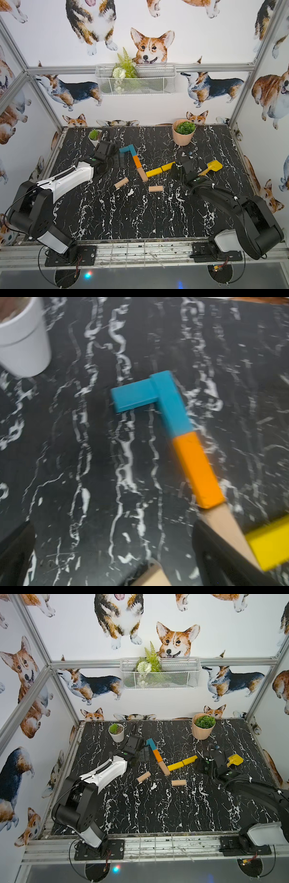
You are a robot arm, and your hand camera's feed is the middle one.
**Question:** How far into the scene is the teal neck bar at pixel <172, 404>, counting from the camera?
A: 22.7 centimeters
B: 36.6 centimeters
C: 14.1 centimeters
**Answer:** A: 22.7 centimeters

**Question:** Would you say the spot at pixel <168, 312> or the spot at pixel <58, 506> is farther from the camera?
A: the spot at pixel <58, 506>
B: the spot at pixel <168, 312>
**Answer:** B: the spot at pixel <168, 312>

**Question:** The spot at pixel <98, 538>: more than 9.5 centimeters from the lens or not?
A: Yes
B: No
**Answer:** A: Yes

**Question:** Identify whichever of the spot at pixel <82, 348> and the spot at pixel <0, 467> lies farther from the camera.
A: the spot at pixel <0, 467>
B: the spot at pixel <82, 348>
**Answer:** B: the spot at pixel <82, 348>

